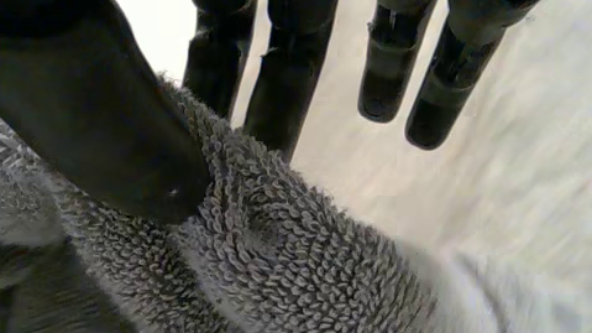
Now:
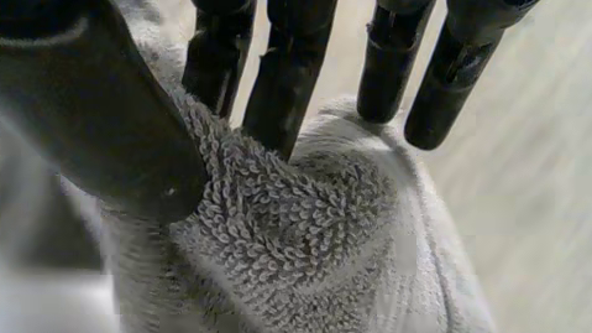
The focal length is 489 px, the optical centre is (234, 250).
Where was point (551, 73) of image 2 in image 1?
[522, 248]
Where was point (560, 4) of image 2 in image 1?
[501, 186]
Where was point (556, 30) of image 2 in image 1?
[508, 208]
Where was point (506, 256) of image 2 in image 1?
out of view
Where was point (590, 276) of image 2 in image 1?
out of view
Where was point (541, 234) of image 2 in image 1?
out of view
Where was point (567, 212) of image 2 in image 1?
out of view
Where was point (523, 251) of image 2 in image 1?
out of view
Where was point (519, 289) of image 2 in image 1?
out of view
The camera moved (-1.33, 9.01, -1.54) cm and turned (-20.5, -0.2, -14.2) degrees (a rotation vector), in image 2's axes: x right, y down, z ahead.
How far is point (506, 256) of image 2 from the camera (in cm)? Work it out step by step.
Match in image 1: out of view, so can't triangulate
Depth by eye ≈ 57.7 cm
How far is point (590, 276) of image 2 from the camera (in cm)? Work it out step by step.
Match in image 1: out of view, so can't triangulate
Depth by eye ≈ 53.4 cm
